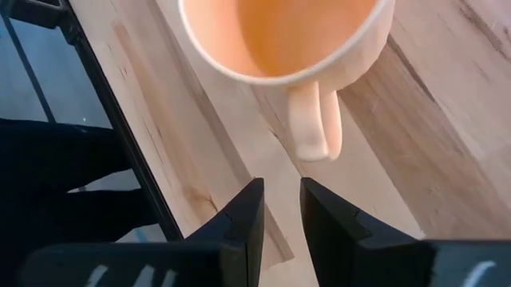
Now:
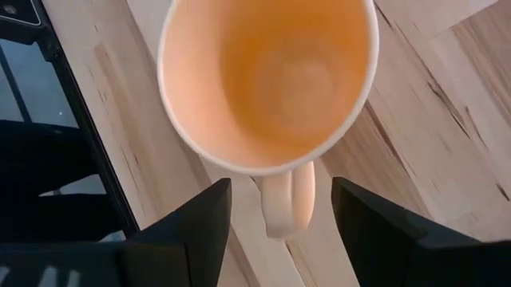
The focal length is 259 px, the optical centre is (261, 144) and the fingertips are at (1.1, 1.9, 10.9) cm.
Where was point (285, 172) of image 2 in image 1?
[310, 78]
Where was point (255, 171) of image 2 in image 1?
[278, 78]
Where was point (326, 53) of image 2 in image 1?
out of view
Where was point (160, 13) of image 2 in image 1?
out of view
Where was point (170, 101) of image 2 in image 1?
[194, 34]
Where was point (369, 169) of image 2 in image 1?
[398, 112]
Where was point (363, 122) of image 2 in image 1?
[390, 62]
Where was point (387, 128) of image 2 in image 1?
[417, 68]
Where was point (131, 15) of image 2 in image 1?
out of view
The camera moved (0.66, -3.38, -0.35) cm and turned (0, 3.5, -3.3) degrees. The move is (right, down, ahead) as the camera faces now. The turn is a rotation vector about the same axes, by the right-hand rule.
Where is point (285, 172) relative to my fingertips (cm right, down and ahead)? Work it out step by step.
Same point in image 1: (310, 78)
Lens distortion: small
Without the rotation = (310, 78) rotated by (0, -3.5, 3.3) degrees = (297, 81)
Parallax in y = 81 - 172 = -91 px
Pixels from centre = 81 - 144 = -63 px
Depth = (focal length × move down - pixels from centre × move ahead) / parallax = (259 × (-3.38) - (-63) × (-0.35)) / (-91) = (-875.42 - 22.05) / (-91) = -897.47 / (-91) = 9.9 cm
Right of the camera = (x - centre x) × depth / focal length = (285 - 261) × 9.9 / 259 = 0.9 cm
Down from the camera = (y - centre y) × depth / focal length = (172 - 144) × 9.9 / 259 = 1.1 cm
From the fingertips = (right, down, depth) - fingertips = (0.9, 1.1, 9.9) - (1.1, 1.9, 10.9) = (-0.2, -0.8, -1.0) cm
Would closing now pinch that exact spot? maybe
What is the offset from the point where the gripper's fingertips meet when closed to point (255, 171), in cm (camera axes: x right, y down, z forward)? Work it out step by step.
Same point in image 1: (278, 78)
Lens distortion: small
Without the rotation = (278, 78) rotated by (0, -3.5, 3.3) degrees = (266, 79)
Parallax in y = 79 - 171 = -92 px
Pixels from centre = 79 - 144 = -65 px
Depth = (focal length × move down - pixels from centre × move ahead) / parallax = (259 × (-3.38) - (-65) × (-0.35)) / (-92) = (-875.42 - 22.75) / (-92) = -898.17 / (-92) = 9.8 cm
Right of the camera = (x - centre x) × depth / focal length = (255 - 261) × 9.8 / 259 = -0.2 cm
Down from the camera = (y - centre y) × depth / focal length = (171 - 144) × 9.8 / 259 = 1.0 cm
From the fingertips = (right, down, depth) - fingertips = (-0.2, 1.0, 9.8) - (1.1, 1.9, 10.9) = (-1.3, -0.9, -1.1) cm
Would closing now pinch that exact spot? maybe
